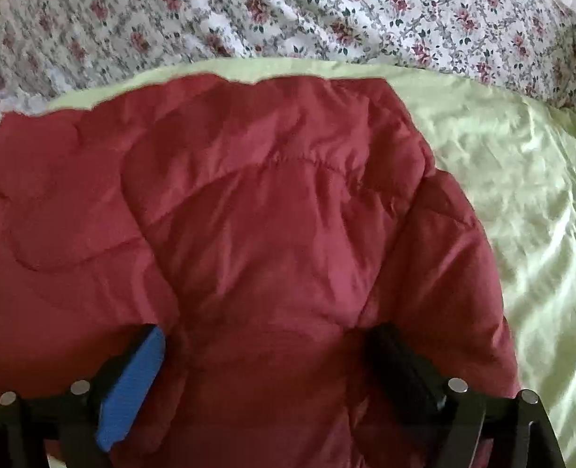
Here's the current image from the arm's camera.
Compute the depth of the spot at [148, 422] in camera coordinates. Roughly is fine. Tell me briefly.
The distance from the camera to the spot at [148, 422] is 0.08 meters.
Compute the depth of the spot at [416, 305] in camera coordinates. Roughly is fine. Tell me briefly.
The distance from the camera to the spot at [416, 305] is 0.10 meters.
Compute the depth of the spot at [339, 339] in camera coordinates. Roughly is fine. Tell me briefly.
The distance from the camera to the spot at [339, 339] is 0.10 meters.
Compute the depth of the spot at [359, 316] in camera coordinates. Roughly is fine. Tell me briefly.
The distance from the camera to the spot at [359, 316] is 0.10 meters.
